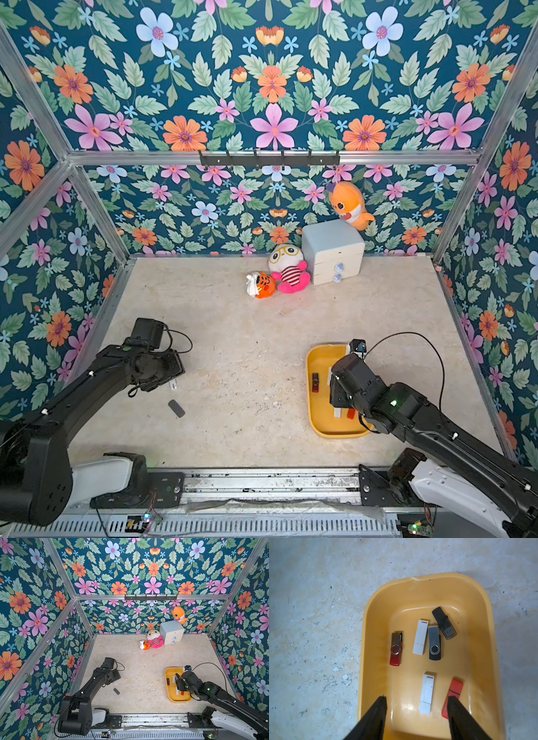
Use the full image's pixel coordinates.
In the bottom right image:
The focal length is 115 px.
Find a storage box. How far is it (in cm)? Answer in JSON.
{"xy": [421, 595], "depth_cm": 18.2}
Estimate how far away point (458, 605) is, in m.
0.192
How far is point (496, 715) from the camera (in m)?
0.119
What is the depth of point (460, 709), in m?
0.075
